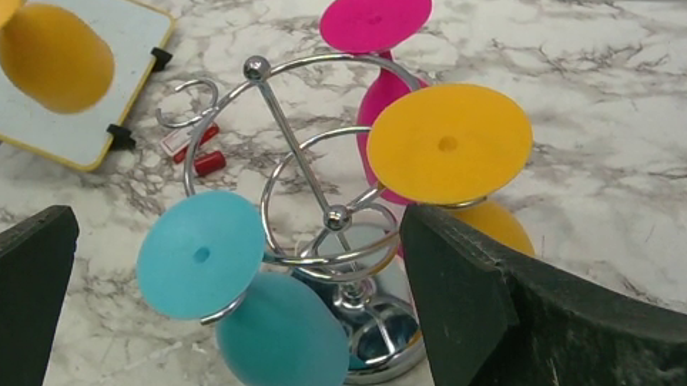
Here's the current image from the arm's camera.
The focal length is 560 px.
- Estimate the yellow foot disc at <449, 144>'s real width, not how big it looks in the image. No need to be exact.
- Roughly 7 cm
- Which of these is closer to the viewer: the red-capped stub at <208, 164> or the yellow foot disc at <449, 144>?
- The yellow foot disc
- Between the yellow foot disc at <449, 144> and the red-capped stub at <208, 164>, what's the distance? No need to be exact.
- Roughly 42 cm
